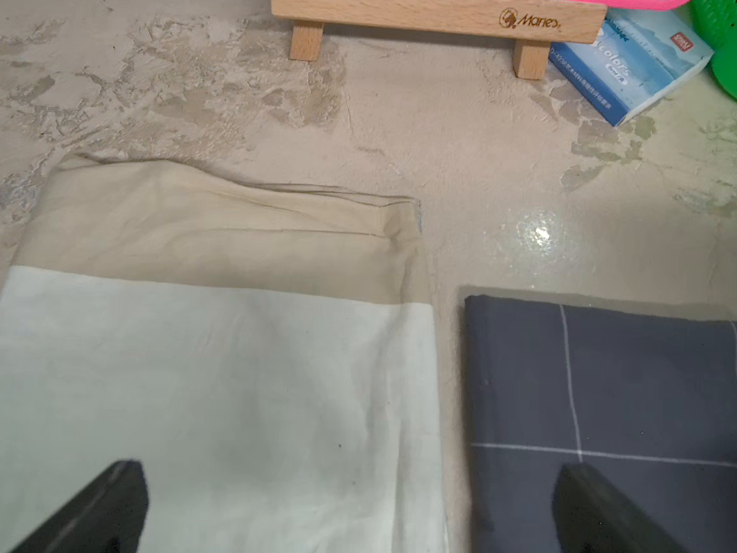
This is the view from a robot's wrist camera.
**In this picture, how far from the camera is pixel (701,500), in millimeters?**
It's about 221 millimeters away.

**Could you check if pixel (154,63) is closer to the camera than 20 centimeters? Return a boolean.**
False

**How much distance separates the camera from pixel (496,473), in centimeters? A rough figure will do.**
About 21 centimeters.

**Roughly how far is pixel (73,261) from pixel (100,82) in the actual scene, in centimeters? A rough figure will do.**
Around 11 centimeters, point to point.

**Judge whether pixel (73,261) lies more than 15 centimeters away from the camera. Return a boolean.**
True

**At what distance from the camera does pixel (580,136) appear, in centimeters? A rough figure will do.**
Around 28 centimeters.

